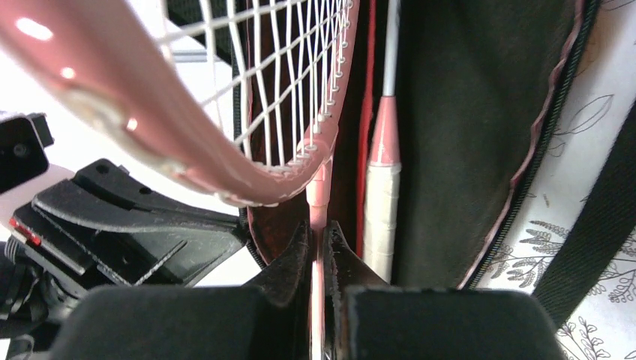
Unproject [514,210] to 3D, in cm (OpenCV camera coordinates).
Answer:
(10.2, 1.4, 17.0)

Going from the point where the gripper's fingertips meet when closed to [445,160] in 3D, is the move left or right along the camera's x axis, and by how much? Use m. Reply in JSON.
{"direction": "right", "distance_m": 0.078}

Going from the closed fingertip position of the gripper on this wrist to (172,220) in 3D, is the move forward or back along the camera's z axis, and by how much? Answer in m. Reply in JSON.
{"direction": "forward", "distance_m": 0.039}

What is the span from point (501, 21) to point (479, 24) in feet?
0.034

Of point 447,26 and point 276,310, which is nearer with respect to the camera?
point 276,310

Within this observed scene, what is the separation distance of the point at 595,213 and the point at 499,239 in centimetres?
5.3

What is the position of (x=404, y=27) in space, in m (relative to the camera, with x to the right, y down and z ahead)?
(0.049, -0.092, 0.190)

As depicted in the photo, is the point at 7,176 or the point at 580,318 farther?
the point at 7,176

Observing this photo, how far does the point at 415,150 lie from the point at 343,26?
95 millimetres

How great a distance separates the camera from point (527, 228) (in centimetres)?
16.6

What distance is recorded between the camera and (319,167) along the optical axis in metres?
0.112

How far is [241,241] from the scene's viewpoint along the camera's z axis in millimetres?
182

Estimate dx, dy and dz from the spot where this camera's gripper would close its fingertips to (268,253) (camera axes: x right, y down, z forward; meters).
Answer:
(-0.030, 0.024, 0.044)

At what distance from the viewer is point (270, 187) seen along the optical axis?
7.7 centimetres

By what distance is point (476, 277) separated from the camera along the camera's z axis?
201 mm

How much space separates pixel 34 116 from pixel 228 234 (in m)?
0.153

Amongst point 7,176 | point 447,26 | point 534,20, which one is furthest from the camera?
point 7,176

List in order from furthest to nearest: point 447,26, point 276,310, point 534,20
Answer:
1. point 447,26
2. point 534,20
3. point 276,310

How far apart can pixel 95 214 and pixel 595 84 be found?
0.837ft

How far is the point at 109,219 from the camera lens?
187mm

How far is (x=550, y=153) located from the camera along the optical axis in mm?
149

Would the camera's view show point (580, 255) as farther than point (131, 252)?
No

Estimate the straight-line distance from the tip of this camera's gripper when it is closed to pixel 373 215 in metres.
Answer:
0.071

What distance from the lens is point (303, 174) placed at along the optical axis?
9.6 cm

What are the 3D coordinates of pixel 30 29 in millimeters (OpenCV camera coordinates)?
(-35, -18, 38)

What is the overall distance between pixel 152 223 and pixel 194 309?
0.580ft

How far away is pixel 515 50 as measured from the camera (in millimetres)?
152
